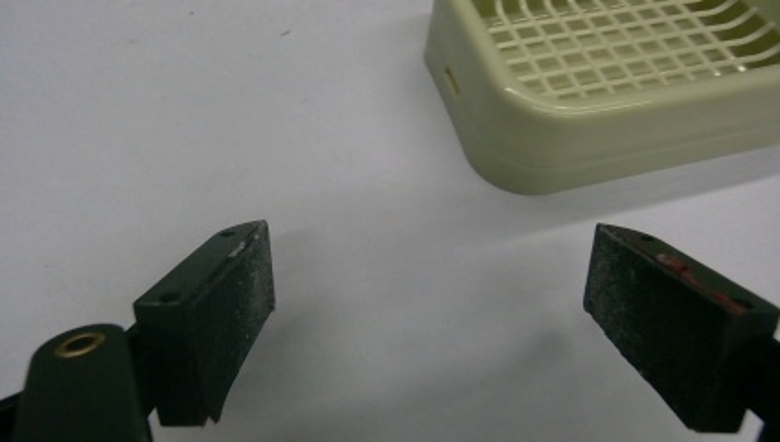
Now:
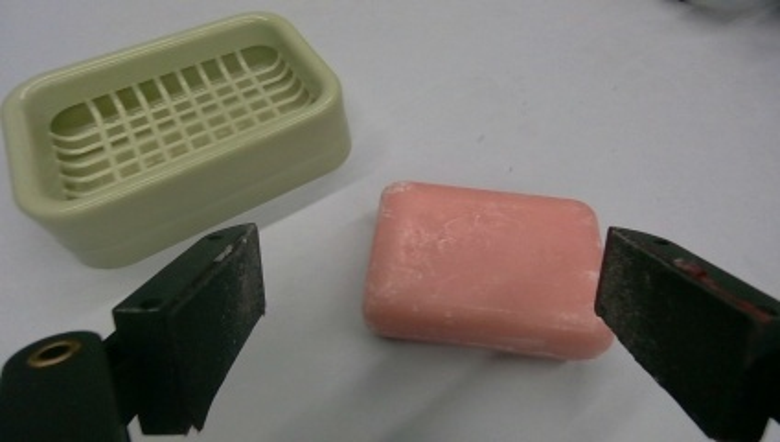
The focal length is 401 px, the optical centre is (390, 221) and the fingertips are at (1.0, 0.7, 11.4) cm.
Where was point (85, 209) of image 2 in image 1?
[572, 114]
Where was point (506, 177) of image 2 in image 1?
out of view
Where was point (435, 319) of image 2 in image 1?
out of view
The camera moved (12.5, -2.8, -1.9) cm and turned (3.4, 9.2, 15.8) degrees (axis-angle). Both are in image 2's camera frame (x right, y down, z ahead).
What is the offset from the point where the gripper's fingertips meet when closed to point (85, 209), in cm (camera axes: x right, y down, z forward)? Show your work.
Same point in image 1: (572, 114)
Lens distortion: small
Without the rotation = (572, 114) rotated by (-3.4, -9.2, -15.8) degrees = (468, 110)
Disparity in x = 468 - 85 = 383 px
Pixels from centre = 468 - 390 = 78 px
Depth = (focal length * move right - pixels from centre * move ahead) / disparity = (401 * 12.5 - 78 * (-1.9)) / 383 = (5012.5 - (-148.2)) / 383 = 5160.7 / 383 = 13.5 cm
Right of the camera = (x - centre x) * depth / focal length = (85 - 390) * 13.5 / 401 = -10.3 cm
Down from the camera = (y - centre y) * depth / focal length = (209 - 221) * 13.5 / 401 = -0.4 cm
Offset = (right, down, depth) - fingertips = (-10.3, -0.4, 13.5) - (1.0, 0.7, 11.4) = (-11.3, -1.1, 2.1) cm
Between the fingers? no
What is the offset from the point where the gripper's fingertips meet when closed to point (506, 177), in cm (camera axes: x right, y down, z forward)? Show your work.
Same point in image 1: out of view, so can't triangulate
Estimated depth: about 18.0 cm
Right of the camera = (x - centre x) * depth / focal length = (506 - 390) * 18.0 / 401 = 5.2 cm
Down from the camera = (y - centre y) * depth / focal length = (177 - 221) * 18.0 / 401 = -2.0 cm
Offset = (right, down, depth) - fingertips = (5.2, -2.0, 18.0) - (1.0, 0.7, 11.4) = (4.2, -2.7, 6.6) cm
Between the fingers? no
